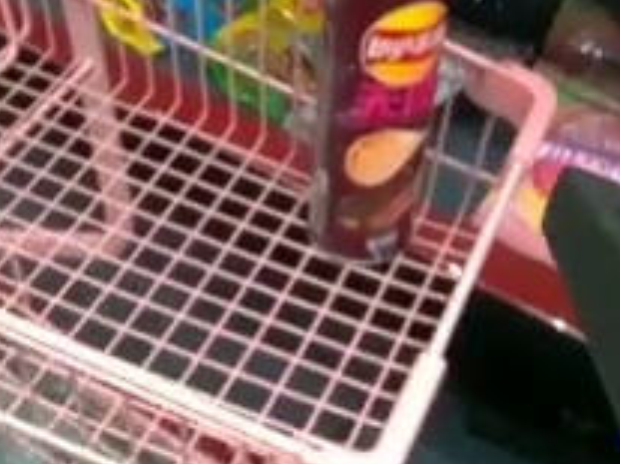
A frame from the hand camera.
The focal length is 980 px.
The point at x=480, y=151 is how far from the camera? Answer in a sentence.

Seen from the camera, the point at x=480, y=151 lies at a depth of 34.9 inches.

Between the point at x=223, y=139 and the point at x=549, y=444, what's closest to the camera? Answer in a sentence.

Of the point at x=223, y=139 and the point at x=549, y=444, nearest the camera position is the point at x=223, y=139.

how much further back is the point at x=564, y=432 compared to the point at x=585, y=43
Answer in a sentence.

With the point at x=585, y=43 set to zero depth, the point at x=564, y=432 sits at 6.8 inches.

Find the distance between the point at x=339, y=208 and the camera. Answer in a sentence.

The point at x=339, y=208 has a depth from the camera of 24.3 inches.

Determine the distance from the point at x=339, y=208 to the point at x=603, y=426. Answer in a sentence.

In the real scene, the point at x=339, y=208 and the point at x=603, y=426 are separated by 25.9 inches, point to point.

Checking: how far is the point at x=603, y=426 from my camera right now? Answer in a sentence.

From where the picture was taken, the point at x=603, y=426 is about 45.6 inches away.

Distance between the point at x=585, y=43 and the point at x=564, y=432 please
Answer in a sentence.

The segment joining the point at x=585, y=43 and the point at x=564, y=432 has a length of 17.3 inches.

